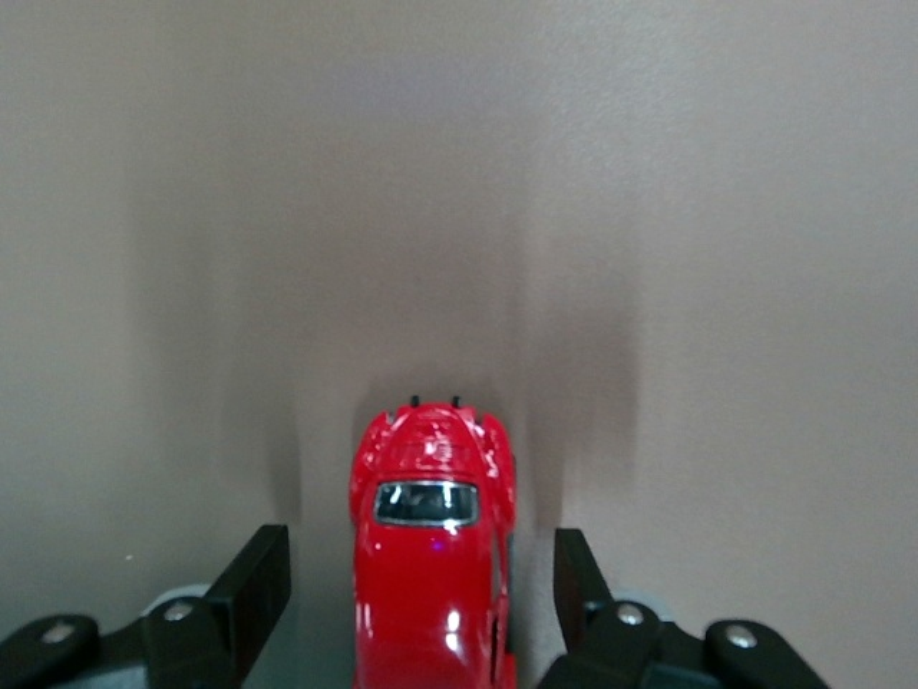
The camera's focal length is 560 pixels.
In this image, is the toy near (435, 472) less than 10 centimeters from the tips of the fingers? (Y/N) Y.
